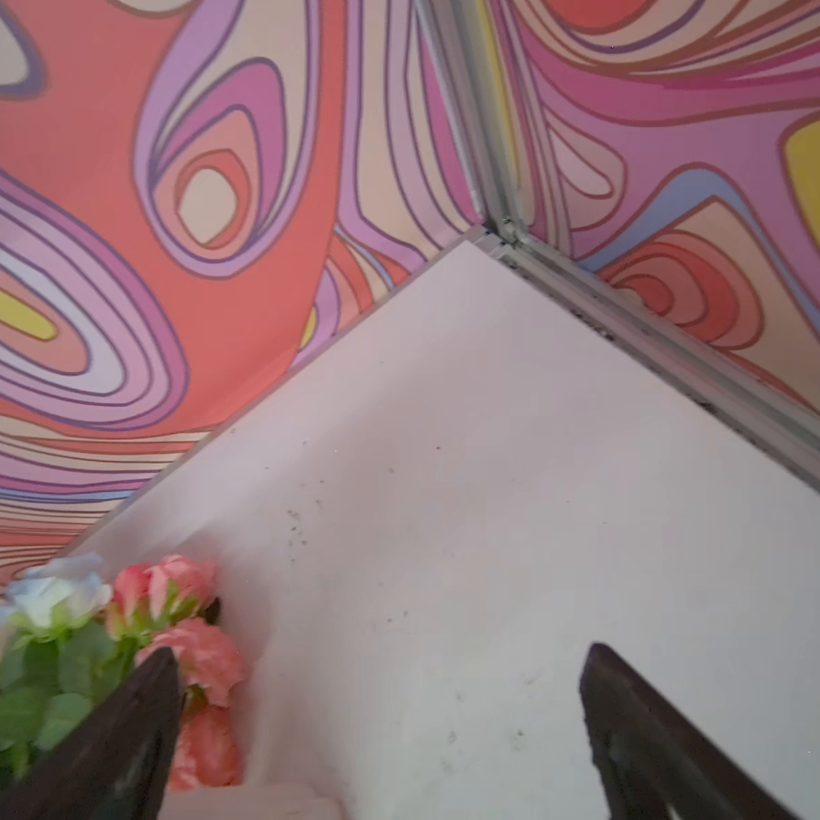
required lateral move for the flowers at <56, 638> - left
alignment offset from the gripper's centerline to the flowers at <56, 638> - left by 271 millimetres, down by 243 millimetres
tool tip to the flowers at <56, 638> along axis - 199 millimetres
